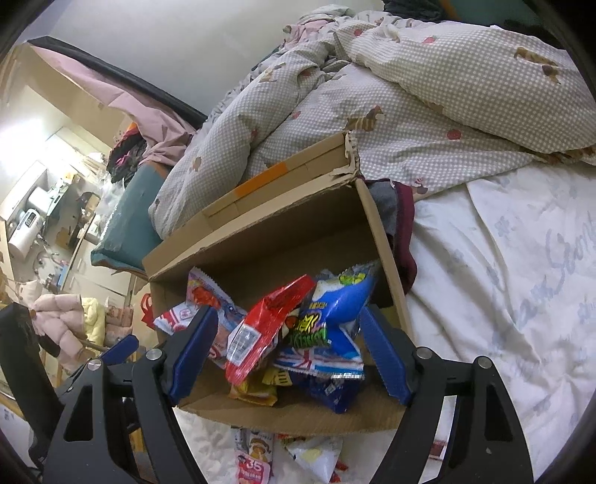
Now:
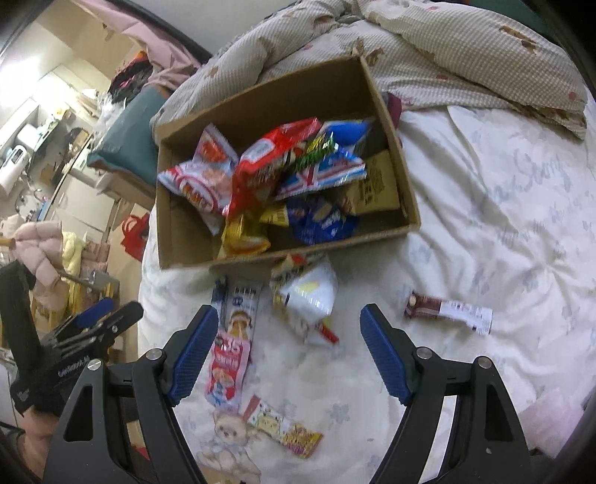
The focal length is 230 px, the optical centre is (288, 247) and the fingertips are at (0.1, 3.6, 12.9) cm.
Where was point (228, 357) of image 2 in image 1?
[252, 473]
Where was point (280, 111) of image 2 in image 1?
[275, 245]
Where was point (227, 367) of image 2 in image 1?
[252, 479]
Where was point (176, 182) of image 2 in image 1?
[173, 331]
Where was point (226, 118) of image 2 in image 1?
[212, 258]
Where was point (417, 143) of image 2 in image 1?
[434, 253]
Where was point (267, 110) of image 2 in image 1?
[260, 244]
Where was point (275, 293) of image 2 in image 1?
[284, 447]
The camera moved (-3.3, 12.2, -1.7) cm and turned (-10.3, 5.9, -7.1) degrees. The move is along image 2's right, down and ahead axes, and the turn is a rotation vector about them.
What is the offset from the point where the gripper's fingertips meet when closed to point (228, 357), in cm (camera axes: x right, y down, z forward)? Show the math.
Same point in image 1: (252, 473)
Lens distortion: too large to triangulate
Depth ~ 25.2 cm
Right of the camera ~ -7.3 cm
Down from the camera ~ 13.5 cm
Offset = (right, down, depth) - fingertips = (-7.3, 13.5, 25.2) - (0.1, 3.6, 12.9) = (-7.4, 9.9, 12.3) cm
Is that point where the fingertips would close? no
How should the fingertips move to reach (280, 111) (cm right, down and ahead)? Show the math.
Same point in image 1: (275, 245)
Lens distortion: too large to triangulate
Depth ~ 25.4 cm
Right of the camera ~ -1.0 cm
Down from the camera ~ -17.3 cm
Offset = (right, down, depth) - fingertips = (-1.0, -17.3, 25.4) - (0.1, 3.6, 12.9) = (-1.1, -20.9, 12.5) cm
Is that point where the fingertips would close? no
